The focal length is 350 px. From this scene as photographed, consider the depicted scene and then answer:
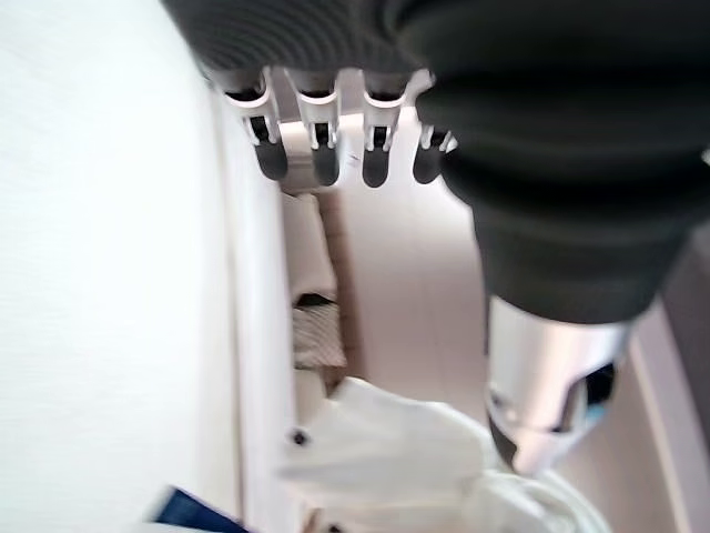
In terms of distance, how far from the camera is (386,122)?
0.138 metres

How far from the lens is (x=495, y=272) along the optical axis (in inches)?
3.19

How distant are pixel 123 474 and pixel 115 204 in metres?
0.433

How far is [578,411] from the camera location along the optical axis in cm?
13.3

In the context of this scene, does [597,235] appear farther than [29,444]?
No

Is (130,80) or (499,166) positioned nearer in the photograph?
(499,166)

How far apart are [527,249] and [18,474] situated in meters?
0.544

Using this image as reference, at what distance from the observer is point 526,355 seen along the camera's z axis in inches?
4.70

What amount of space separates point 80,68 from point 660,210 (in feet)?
2.580

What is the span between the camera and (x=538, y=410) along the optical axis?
0.138 metres

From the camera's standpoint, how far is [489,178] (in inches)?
2.69

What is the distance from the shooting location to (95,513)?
0.450m

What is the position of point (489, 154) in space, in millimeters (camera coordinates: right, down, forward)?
(24, -25, 66)

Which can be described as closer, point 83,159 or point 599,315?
point 599,315

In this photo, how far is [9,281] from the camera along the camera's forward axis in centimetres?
38.5

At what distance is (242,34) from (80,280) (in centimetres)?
55.6

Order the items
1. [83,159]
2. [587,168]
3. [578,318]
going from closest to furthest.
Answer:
[587,168], [578,318], [83,159]

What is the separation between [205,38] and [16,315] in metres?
0.481

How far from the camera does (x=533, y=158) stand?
6.0 cm

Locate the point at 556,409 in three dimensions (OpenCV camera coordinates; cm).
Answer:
(7.4, 4.7, 13.4)

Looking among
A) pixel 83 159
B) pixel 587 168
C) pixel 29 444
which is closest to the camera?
pixel 587 168

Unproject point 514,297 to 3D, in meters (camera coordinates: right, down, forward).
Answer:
(0.035, 0.002, 0.081)

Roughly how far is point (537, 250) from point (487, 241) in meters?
0.011
